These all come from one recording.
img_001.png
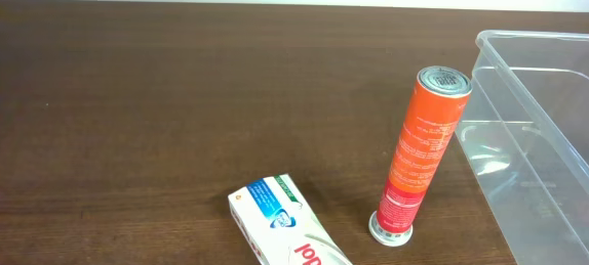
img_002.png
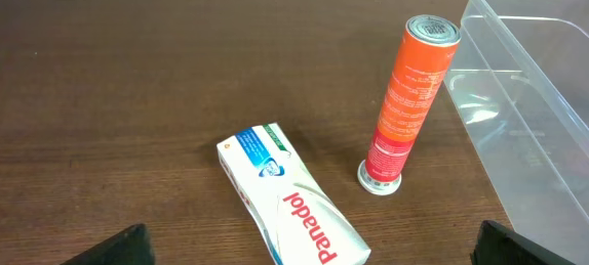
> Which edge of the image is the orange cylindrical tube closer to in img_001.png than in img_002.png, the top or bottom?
bottom
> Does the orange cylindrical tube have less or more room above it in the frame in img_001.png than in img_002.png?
more
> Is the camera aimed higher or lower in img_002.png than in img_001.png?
lower
